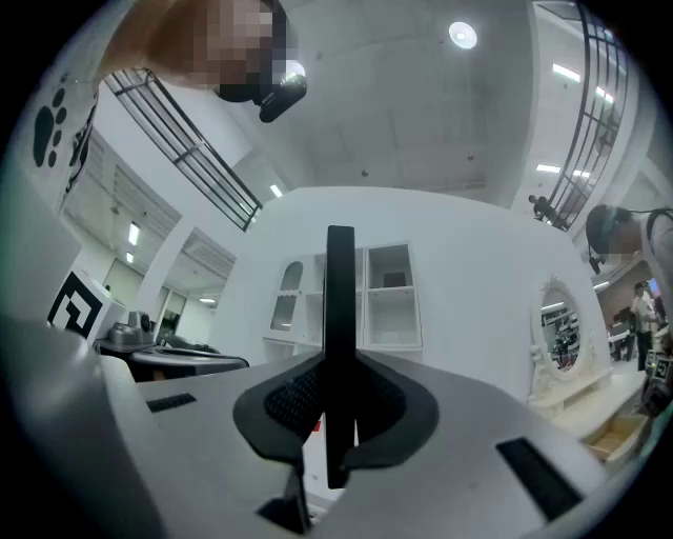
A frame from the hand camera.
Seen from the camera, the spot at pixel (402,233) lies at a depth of 137.8 centimetres.
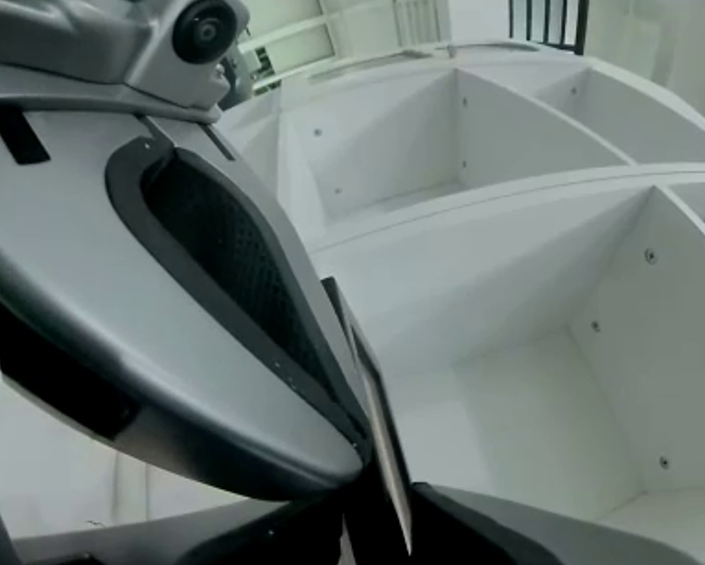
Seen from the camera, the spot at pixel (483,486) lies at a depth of 25.3 centimetres.
